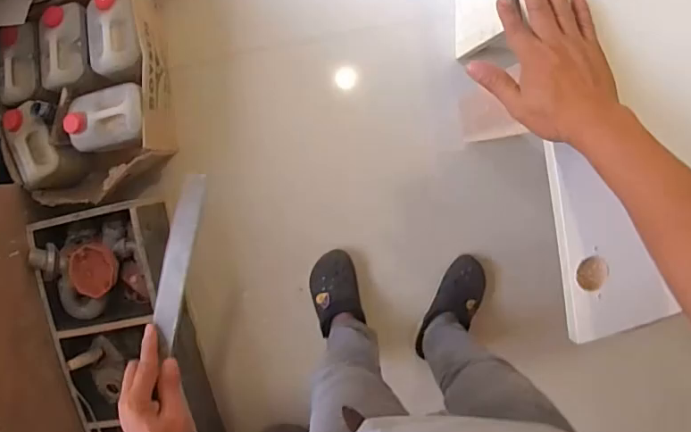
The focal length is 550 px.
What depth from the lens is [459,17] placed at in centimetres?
120.0

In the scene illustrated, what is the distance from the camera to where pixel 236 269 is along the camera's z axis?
51.13 inches

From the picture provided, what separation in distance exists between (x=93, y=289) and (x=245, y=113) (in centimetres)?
52.7

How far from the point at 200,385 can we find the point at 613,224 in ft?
3.15

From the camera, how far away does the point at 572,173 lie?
477 mm

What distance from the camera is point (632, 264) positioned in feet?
1.57

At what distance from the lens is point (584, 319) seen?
19.39 inches

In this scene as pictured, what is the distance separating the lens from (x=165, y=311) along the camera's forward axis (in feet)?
1.75

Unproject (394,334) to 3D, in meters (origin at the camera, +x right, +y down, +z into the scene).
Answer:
(0.114, 0.284, 1.298)

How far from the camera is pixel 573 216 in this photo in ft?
1.59

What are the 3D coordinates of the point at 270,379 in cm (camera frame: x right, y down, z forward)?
(-18.4, 37.4, 124.3)

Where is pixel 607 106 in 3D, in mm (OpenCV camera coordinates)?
(215, -94, 415)

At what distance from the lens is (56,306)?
107.9 cm

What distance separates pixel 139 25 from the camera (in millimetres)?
1027
